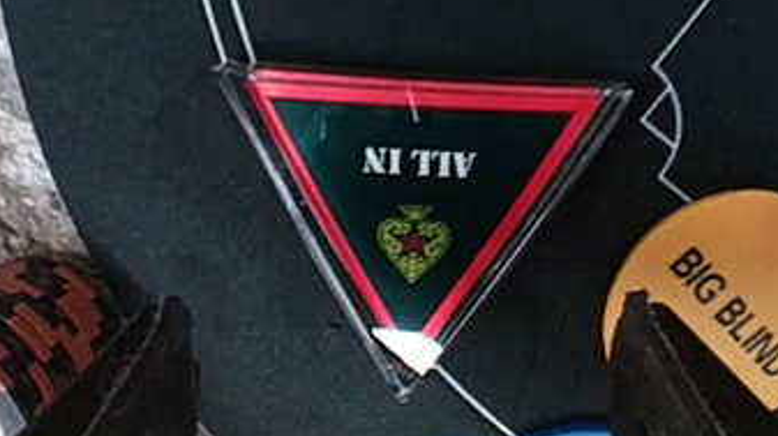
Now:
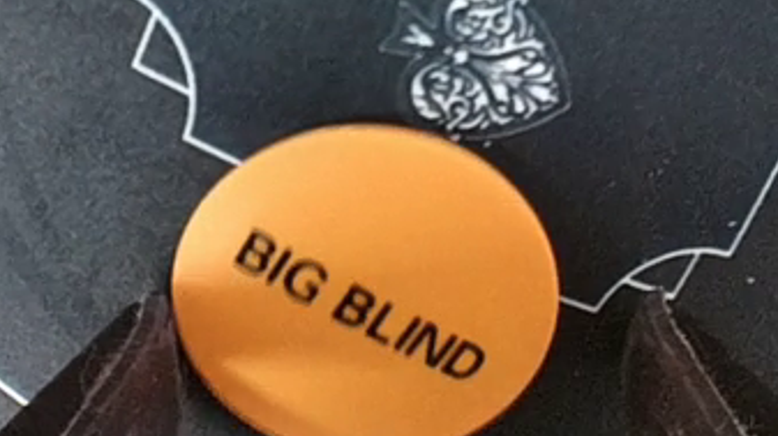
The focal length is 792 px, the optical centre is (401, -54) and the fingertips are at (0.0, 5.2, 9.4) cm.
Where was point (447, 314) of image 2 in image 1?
out of view
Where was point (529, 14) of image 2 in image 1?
out of view
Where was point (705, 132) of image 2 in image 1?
out of view
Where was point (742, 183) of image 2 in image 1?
out of view
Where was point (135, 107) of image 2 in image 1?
[631, 148]
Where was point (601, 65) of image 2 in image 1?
out of view
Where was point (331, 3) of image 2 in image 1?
out of view
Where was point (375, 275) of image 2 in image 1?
[750, 293]
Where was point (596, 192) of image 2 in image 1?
out of view
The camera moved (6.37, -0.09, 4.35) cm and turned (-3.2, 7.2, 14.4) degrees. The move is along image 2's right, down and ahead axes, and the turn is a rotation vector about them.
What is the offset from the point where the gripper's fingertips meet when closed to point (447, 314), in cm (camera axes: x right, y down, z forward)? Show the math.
Match in image 1: out of view, so can't triangulate
Estimated depth ≈ 9.1 cm
Right of the camera ≈ 0.6 cm
Down from the camera ≈ 4.6 cm
Offset = (right, down, depth) - fingertips = (0.6, 4.6, 9.1) - (0.0, 5.2, 9.4) = (0.6, -0.6, -0.3) cm
Would the fingertips close on that exact spot? yes
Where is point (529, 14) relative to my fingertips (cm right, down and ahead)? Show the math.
Match in image 1: out of view, so can't triangulate
Estimated depth ≈ 9.4 cm
Right of the camera = (x - centre x) · depth / focal length = (529 - 401) · 9.4 / 792 = 1.5 cm
Down from the camera = (y - centre y) · depth / focal length = (14 - (-54)) · 9.4 / 792 = 0.8 cm
Offset = (right, down, depth) - fingertips = (1.5, 0.8, 9.4) - (0.0, 5.2, 9.4) = (1.5, -4.4, 0.0) cm
Would the fingertips close on that exact spot? no
